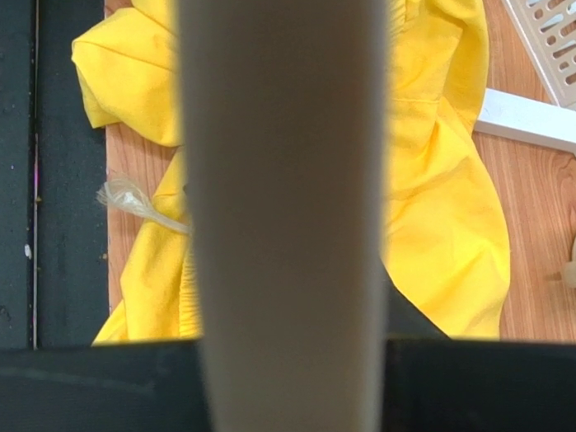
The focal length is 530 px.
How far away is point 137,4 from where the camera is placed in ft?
0.949

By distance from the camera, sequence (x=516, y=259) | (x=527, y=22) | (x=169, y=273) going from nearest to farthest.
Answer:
(x=169, y=273)
(x=516, y=259)
(x=527, y=22)

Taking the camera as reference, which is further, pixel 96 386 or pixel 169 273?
pixel 169 273

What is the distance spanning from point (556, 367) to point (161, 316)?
280 millimetres

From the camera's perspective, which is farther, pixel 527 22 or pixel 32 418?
pixel 527 22

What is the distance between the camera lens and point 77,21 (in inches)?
13.35

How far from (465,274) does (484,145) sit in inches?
5.08

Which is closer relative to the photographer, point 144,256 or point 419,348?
point 419,348

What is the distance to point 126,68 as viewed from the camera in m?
0.279

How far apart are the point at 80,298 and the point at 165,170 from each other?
3.46 inches

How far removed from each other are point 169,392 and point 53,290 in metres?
0.305

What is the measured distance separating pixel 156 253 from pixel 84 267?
51 millimetres

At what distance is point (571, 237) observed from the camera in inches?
16.43

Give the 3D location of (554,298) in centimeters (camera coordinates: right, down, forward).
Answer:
(21.1, 6.5, 40.2)

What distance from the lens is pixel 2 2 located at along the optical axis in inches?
12.80

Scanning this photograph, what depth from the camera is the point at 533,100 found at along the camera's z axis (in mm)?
405

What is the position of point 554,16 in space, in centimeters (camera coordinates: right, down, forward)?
(21.4, -16.1, 40.1)

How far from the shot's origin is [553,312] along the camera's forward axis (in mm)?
399

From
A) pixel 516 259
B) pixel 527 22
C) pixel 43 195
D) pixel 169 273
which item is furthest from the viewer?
pixel 527 22

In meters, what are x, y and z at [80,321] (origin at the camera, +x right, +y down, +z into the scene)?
(-0.116, 0.059, 0.314)

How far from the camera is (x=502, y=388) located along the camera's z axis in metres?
0.032

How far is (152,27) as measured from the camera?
0.928 ft

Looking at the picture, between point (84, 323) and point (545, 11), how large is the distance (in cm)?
40.5
